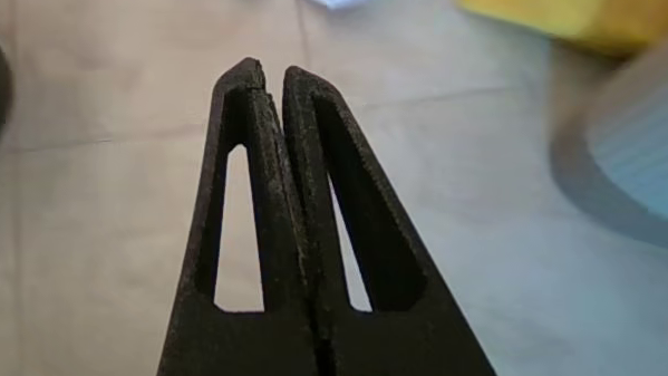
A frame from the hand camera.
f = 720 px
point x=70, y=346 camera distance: 64.8 cm
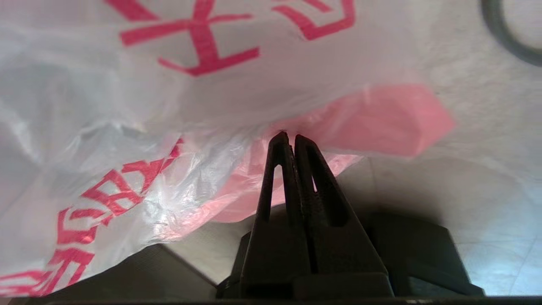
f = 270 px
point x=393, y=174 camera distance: 51.4 cm
